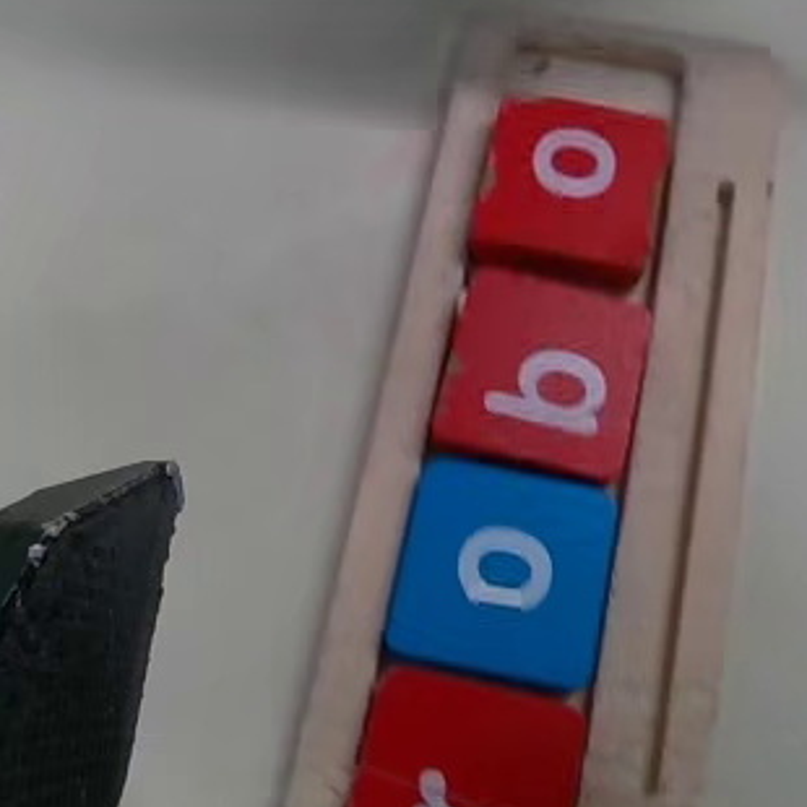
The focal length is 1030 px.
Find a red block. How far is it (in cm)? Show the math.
Pixel: (545, 370)
Opposite edges: (452, 354), (637, 395)
Apparent size = √((637 − 452)² + (395 − 354)²) = 189 px
True size ≈ 3.0 cm
Distance from the camera = focal length × true size ÷ apparent size = 1030 × 3.0 ÷ 189 = 16.3 cm
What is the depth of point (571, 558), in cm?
15.5
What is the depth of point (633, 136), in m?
0.18
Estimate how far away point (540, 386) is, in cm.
16.4
